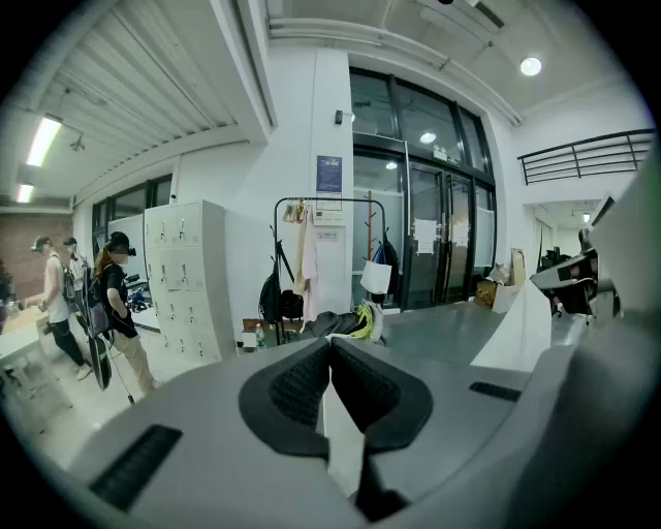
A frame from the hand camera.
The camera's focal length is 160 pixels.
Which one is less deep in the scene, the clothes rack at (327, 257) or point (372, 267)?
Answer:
point (372, 267)
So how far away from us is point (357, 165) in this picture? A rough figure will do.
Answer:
2.2 metres
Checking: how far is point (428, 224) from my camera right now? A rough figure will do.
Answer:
2.4 metres
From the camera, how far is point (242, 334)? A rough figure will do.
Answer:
1.8 metres
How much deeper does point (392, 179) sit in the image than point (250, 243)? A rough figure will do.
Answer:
0.5 metres
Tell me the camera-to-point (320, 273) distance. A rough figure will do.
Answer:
1.9 metres
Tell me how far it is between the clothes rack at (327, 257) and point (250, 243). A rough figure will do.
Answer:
0.9 metres
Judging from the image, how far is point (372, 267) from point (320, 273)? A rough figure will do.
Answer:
0.7 metres
